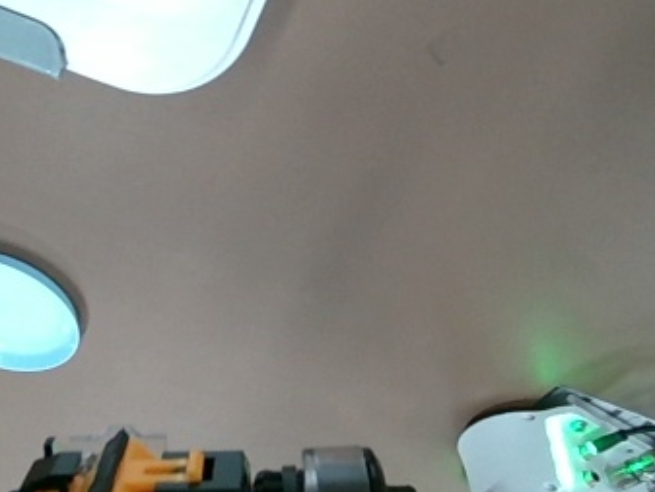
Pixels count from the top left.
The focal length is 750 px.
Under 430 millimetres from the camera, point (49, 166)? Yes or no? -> no
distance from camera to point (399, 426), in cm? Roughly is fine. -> 89 centimetres
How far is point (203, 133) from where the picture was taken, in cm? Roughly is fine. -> 61 centimetres
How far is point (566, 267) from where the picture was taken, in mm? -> 693 millimetres
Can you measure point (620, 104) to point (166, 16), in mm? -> 357 millimetres
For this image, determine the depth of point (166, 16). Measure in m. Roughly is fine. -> 0.37 metres
